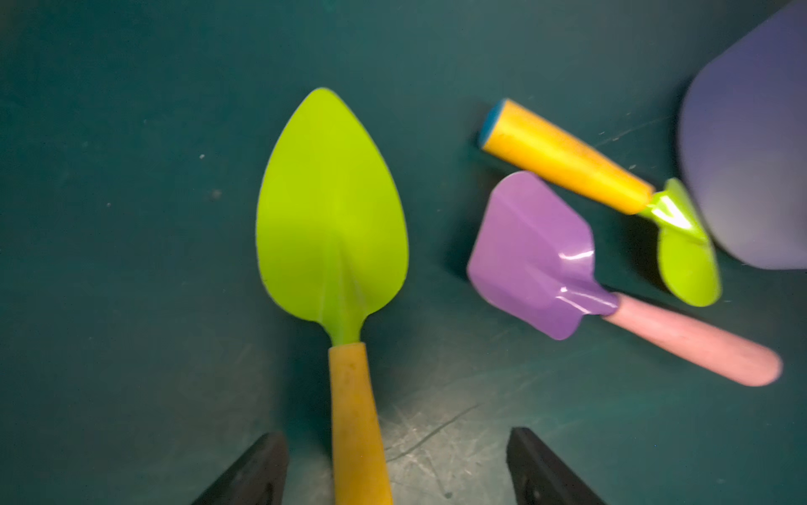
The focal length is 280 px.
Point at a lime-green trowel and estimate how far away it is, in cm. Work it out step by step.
Position in the image: (329, 227)
Edge pixels: (270, 296), (393, 296)
Size in the image = 393 - 270 = 123 px
Real size ≈ 5.7 cm
Distance from the camera = focal length * real size / size in the image = 280 * 5.7 / 123 = 13.0 cm
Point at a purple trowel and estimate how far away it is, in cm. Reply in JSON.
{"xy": [531, 265], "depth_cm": 15.3}
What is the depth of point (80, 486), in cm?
11.4
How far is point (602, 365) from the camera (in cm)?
17.3
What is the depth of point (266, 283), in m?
0.128
